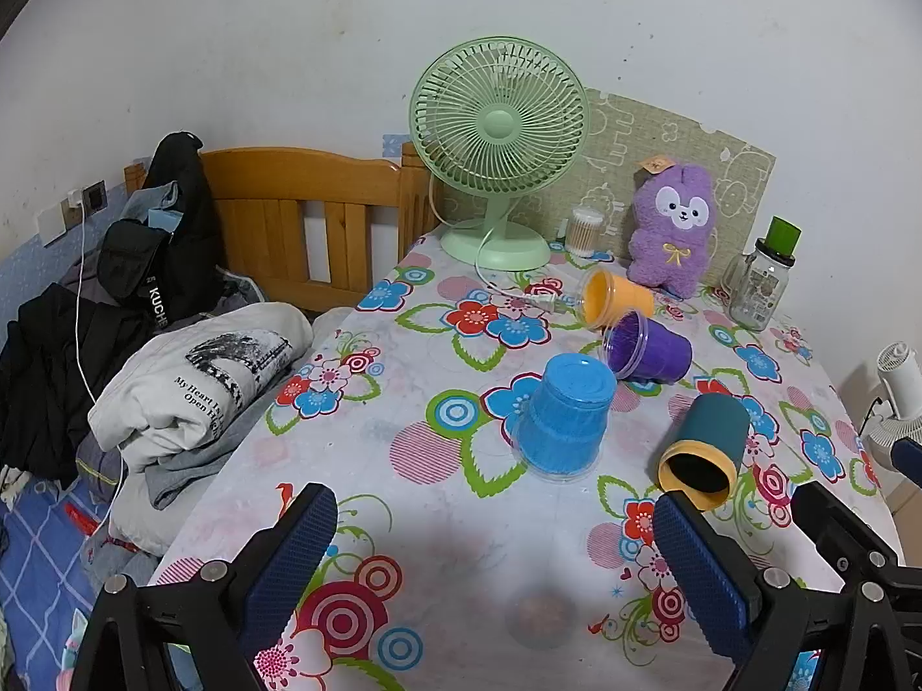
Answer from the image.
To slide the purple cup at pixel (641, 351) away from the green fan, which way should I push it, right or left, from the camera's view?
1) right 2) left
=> 1
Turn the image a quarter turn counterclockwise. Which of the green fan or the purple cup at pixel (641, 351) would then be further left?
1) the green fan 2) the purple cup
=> 1
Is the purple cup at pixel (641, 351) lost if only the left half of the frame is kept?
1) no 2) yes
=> 2
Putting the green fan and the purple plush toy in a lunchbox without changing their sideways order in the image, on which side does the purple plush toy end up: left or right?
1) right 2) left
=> 1
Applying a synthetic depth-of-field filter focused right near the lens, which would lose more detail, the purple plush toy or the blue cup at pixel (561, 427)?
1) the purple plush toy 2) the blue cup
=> 1
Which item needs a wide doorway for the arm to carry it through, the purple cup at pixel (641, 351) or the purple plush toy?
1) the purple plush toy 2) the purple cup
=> 1
